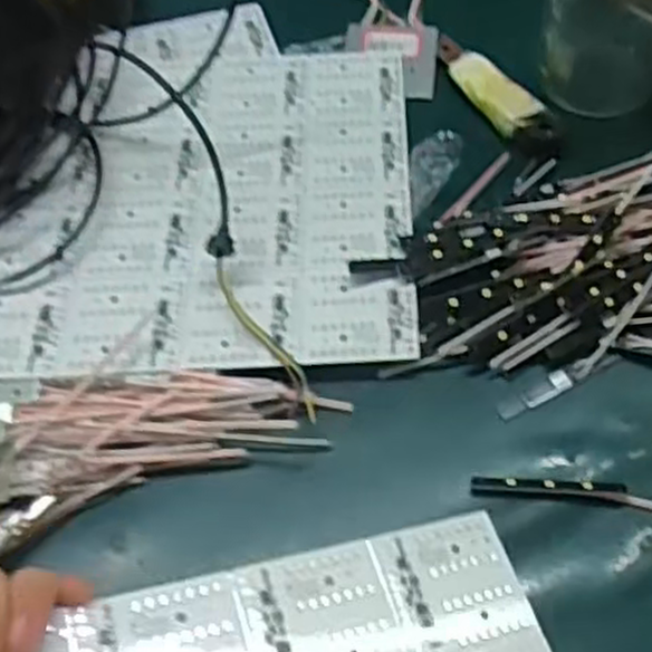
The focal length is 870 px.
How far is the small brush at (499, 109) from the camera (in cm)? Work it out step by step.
Edge pixels: (458, 56), (556, 154)
Actual size across the view ~ 8.4 cm
Size in the image = sqrt((556 - 458)**2 + (154 - 56)**2) = 139 px
Depth = focal length * actual size / size in the image = 870 * 8.4 / 139 = 52.6 cm
